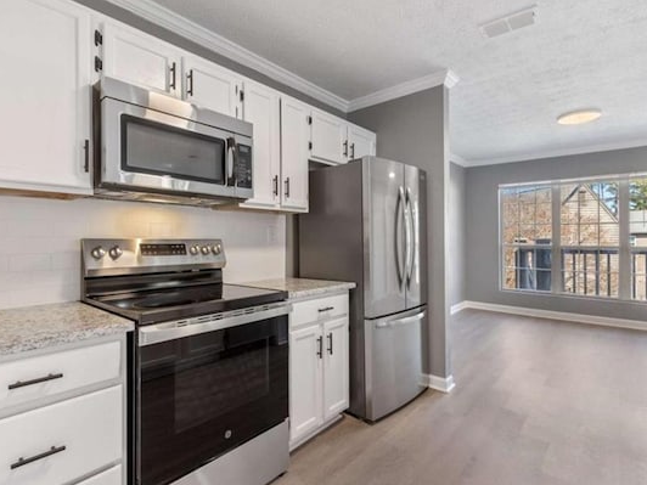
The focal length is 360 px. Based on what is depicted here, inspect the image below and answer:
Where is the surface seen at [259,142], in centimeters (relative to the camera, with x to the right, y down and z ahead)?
(-43, -67, 233)

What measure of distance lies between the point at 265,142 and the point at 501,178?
17.5 ft

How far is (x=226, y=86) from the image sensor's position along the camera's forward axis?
6.93ft

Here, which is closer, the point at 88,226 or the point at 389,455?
the point at 88,226

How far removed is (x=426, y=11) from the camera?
2232 millimetres

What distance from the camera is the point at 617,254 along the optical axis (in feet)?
18.4

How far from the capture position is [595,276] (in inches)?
228

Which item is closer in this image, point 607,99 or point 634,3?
point 634,3

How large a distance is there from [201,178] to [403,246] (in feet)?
5.29

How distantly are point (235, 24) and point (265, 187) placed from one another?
108 cm

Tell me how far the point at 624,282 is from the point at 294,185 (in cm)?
552

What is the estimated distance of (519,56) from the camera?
113 inches

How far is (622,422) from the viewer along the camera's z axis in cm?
265

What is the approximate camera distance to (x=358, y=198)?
256 cm

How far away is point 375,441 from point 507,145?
15.9 feet

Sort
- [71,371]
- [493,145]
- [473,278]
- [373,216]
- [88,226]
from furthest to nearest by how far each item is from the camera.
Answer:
[473,278]
[493,145]
[373,216]
[88,226]
[71,371]

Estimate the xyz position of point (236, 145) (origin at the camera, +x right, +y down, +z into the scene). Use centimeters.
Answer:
(-51, -57, 204)

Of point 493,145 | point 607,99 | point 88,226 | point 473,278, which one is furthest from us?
point 473,278

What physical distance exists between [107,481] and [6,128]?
4.67 ft

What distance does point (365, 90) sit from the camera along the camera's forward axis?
336 centimetres

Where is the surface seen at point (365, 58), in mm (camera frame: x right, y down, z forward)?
(317, -1435, 2787)

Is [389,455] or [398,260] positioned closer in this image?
[389,455]

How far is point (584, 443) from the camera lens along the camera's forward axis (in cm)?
237
